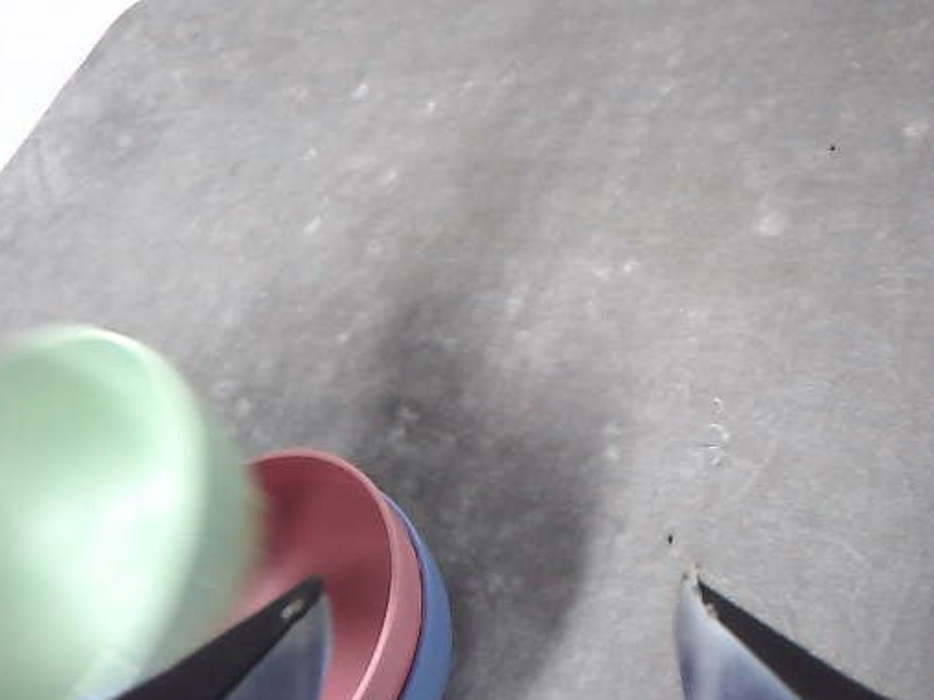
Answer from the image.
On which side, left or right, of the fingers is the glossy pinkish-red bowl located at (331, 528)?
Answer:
Left
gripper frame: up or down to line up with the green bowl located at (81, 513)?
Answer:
Down
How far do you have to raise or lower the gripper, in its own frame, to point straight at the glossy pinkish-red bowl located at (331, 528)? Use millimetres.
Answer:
100 mm down
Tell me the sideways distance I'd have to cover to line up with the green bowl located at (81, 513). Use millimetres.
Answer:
161 mm to the left
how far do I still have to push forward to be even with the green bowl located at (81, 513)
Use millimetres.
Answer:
Roughly 172 mm
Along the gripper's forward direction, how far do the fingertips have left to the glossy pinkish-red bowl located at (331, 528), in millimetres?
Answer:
Roughly 217 mm
